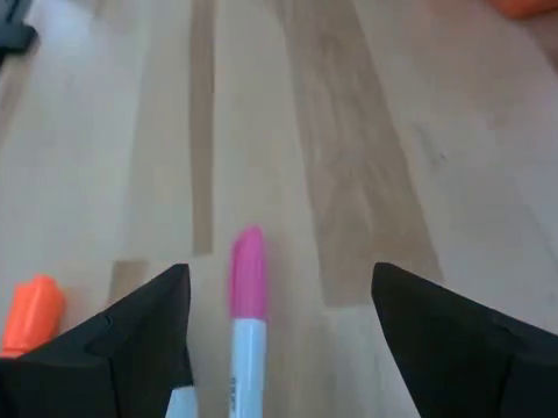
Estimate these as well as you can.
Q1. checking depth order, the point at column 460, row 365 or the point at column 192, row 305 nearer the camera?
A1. The point at column 460, row 365.

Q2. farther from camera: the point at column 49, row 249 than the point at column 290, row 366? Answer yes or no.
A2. Yes.

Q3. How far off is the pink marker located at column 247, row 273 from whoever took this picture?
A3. About 14.3 cm.

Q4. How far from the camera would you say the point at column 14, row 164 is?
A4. About 18.5 cm.

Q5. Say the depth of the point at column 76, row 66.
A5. About 22.3 cm.

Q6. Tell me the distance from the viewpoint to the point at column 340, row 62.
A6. About 21.7 cm.

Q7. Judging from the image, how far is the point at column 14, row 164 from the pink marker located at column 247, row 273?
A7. About 14.1 cm.

